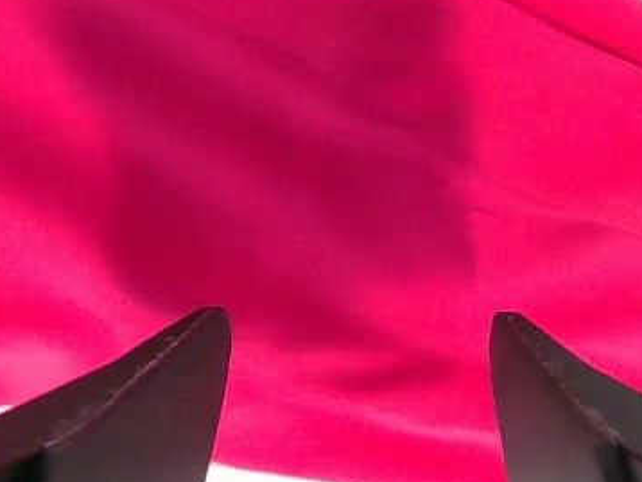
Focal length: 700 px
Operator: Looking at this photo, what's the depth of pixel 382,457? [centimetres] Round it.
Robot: Approximately 20 cm.
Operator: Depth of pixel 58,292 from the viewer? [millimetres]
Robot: Approximately 157 mm.
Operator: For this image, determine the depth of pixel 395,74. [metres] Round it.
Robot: Approximately 0.14 m.
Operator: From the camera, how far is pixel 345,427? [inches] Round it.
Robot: Approximately 7 in.
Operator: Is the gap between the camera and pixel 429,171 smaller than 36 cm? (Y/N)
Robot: Y.
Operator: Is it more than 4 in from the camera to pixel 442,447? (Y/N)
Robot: Y.
